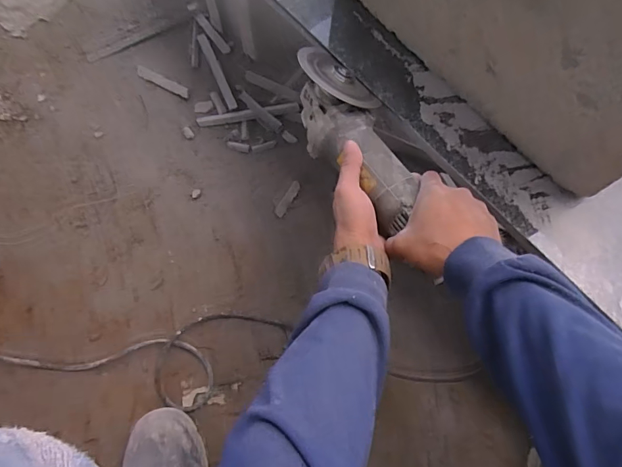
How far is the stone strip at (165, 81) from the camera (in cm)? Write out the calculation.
Edges: (136, 69), (189, 95)
Actual size ≈ 10.9 cm
Apparent size = √((189 - 136)² + (95 - 69)²) = 59 px
Focal length ≈ 420 px
Depth = focal length · actual size / apparent size = 420 · 10.9 / 59 = 77.6 cm
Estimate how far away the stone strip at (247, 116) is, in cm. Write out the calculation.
Edges: (196, 123), (299, 106)
Actual size ≈ 18.8 cm
Apparent size = √((299 - 196)² + (123 - 106)²) = 104 px
Depth = focal length · actual size / apparent size = 420 · 18.8 / 104 = 75.9 cm
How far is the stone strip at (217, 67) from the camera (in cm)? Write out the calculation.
Edges: (200, 33), (234, 109)
Actual size ≈ 15.7 cm
Apparent size = √((234 - 200)² + (109 - 33)²) = 83 px
Depth = focal length · actual size / apparent size = 420 · 15.7 / 83 = 79.4 cm
